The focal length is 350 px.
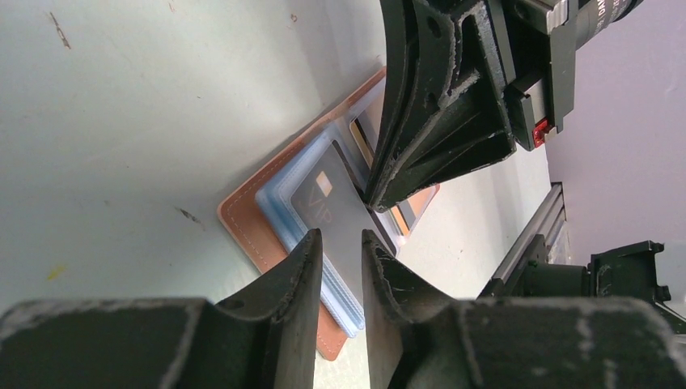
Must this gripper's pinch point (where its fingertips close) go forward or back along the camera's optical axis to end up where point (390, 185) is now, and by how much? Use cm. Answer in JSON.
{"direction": "forward", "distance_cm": 3.4}

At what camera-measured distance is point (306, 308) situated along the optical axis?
0.085 m

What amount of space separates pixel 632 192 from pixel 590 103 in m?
0.170

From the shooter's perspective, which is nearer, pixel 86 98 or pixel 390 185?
pixel 86 98

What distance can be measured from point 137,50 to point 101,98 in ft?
0.074

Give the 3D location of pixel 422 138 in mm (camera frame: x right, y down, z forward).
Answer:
(35, -26, 157)

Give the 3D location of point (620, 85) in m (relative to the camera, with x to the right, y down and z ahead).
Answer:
(0.446, -0.178, 0.558)

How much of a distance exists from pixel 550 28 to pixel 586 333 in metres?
0.097

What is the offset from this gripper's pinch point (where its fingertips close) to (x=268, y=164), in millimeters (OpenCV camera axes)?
(-33, -32, 9)

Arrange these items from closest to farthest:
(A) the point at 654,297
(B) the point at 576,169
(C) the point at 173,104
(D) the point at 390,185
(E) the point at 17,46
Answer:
(E) the point at 17,46, (C) the point at 173,104, (D) the point at 390,185, (A) the point at 654,297, (B) the point at 576,169

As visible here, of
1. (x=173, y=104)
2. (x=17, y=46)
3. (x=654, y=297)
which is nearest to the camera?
(x=17, y=46)

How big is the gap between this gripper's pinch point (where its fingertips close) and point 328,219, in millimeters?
22

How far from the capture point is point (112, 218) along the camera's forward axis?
0.377 ft

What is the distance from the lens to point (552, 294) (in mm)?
393

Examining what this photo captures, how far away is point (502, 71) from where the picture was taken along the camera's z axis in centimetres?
12.9

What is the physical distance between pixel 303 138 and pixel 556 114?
0.380 feet

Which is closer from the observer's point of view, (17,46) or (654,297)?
(17,46)

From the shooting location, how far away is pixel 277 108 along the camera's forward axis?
0.169 metres

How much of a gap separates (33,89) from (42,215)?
3.8 cm

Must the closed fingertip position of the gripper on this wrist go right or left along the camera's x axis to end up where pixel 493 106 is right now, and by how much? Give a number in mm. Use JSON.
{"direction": "right", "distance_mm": 66}

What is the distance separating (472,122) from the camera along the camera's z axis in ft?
0.548

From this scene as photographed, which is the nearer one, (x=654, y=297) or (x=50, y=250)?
(x=50, y=250)

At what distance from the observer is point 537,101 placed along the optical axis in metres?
0.142

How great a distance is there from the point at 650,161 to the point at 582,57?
0.205 m

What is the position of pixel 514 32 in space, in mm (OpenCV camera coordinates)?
(61, -58, 123)

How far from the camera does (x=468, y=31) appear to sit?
11.4 cm

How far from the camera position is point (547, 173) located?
58.8cm
